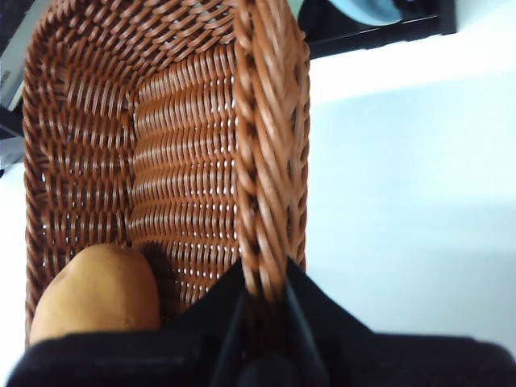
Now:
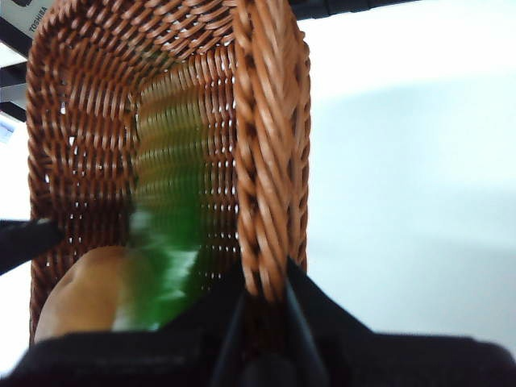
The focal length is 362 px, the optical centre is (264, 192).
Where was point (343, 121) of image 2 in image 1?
hidden
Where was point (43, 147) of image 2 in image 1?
moved
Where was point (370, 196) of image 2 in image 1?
[310, 236]
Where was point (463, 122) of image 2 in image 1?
[387, 164]
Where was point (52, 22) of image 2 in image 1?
moved
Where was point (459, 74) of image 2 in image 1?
[382, 120]
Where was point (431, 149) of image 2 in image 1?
[361, 190]
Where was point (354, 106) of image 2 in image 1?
hidden
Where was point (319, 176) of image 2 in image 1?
hidden
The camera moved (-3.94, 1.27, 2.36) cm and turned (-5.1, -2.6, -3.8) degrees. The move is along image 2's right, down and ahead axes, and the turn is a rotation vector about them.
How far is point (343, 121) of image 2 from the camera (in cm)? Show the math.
Match in image 1: hidden, so can't triangulate
Depth by eye ≈ 40.5 cm
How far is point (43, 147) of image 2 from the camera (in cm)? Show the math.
Match in image 1: it moved, so can't triangulate
Depth by eye ≈ 22.3 cm
